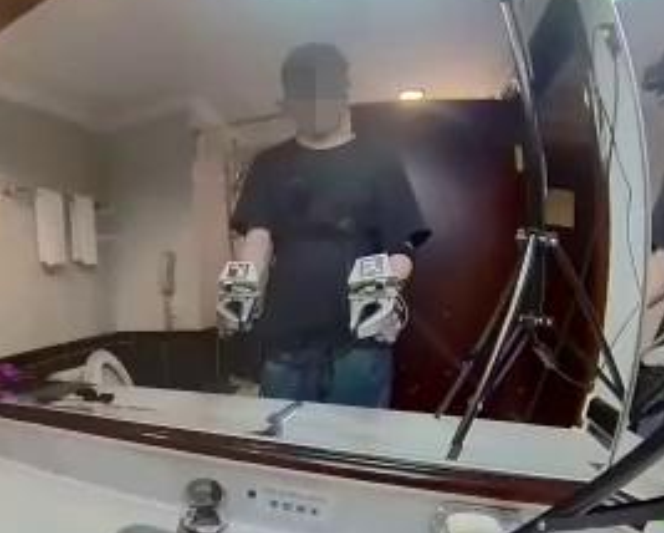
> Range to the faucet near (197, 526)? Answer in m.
I'd estimate 0.294 meters.
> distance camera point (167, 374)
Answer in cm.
195.7 centimeters, roughly.
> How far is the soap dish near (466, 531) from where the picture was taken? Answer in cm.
Around 33.1 centimeters.
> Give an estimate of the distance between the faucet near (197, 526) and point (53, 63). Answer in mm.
My estimate is 2021 millimeters.
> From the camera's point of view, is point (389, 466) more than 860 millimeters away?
no
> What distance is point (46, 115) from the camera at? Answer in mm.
Approximately 1607 millimeters.
